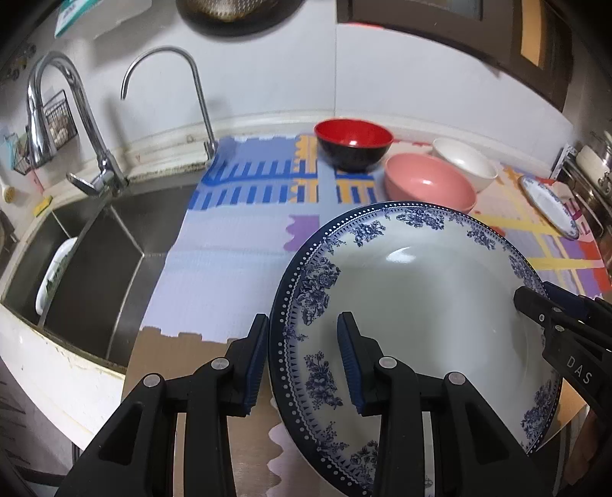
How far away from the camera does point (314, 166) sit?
1.152 ft

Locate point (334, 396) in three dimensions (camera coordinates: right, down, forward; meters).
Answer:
(0.015, 0.065, 0.098)

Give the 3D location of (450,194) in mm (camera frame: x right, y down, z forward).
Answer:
(204, -91, 272)

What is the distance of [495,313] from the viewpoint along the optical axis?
122 mm

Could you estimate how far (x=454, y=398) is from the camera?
54 mm

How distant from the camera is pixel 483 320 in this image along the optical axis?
12.4cm

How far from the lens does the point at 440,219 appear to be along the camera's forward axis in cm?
16.1

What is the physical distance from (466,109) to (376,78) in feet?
0.70

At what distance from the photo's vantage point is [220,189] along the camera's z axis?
32.7cm

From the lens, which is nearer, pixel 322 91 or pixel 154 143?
pixel 322 91

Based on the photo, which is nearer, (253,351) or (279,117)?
(253,351)

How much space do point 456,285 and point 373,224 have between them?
7.5 centimetres

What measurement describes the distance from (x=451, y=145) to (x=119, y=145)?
28.89 inches

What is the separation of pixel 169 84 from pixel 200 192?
26.4cm

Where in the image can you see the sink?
(91,267)

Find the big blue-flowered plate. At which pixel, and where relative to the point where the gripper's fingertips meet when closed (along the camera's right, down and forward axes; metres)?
(412,306), offset (0.069, -0.006, 0.004)

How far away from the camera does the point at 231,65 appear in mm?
300

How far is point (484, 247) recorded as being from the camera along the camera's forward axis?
0.15 metres

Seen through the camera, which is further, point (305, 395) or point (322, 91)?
point (322, 91)
